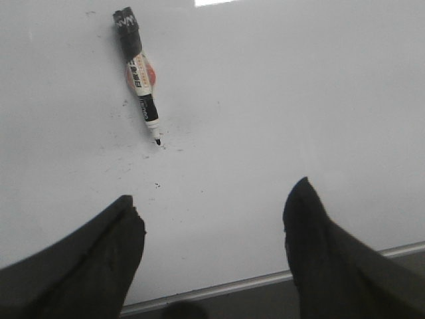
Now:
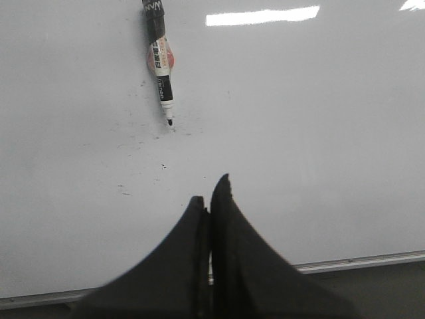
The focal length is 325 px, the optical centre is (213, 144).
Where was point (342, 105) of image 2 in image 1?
[340, 103]
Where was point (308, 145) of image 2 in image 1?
[307, 149]
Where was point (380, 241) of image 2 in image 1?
[388, 236]
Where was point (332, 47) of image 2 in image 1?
[325, 43]
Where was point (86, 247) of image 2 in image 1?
hidden
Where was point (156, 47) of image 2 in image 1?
[133, 66]
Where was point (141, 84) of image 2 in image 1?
[123, 104]
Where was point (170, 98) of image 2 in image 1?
[156, 117]
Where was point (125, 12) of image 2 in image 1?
[95, 29]
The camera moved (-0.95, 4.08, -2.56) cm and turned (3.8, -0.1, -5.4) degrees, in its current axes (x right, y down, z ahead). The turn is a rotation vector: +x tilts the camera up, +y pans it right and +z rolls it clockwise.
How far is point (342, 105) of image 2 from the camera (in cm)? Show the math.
Match in image 1: (340, 103)
Lens distortion: small
With the camera's turn undone = (340, 103) rotated by (-3.8, 0.1, 5.4) degrees = (342, 137)
Disparity in y = 137 - 105 = 32 px
Pixels from centre = 137 - 144 = -7 px
Depth = (focal length * move down - pixels from centre * move ahead) / disparity = (325 * 4.08 - (-7) * (-2.56)) / 32 = (1326 - 17.92) / 32 = 1308.08 / 32 = 40.9 cm
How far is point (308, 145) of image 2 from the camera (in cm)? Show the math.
Match in image 1: (307, 149)
Lens distortion: small
With the camera's turn undone = (307, 149) rotated by (-3.8, 0.1, 5.4) degrees = (306, 179)
Disparity in y = 179 - 145 = 34 px
Pixels from centre = 179 - 144 = 35 px
Depth = (focal length * move down - pixels from centre * move ahead) / disparity = (325 * 4.08 - 35 * (-2.56)) / 34 = (1326 - (-89.6)) / 34 = 1415.6 / 34 = 41.6 cm
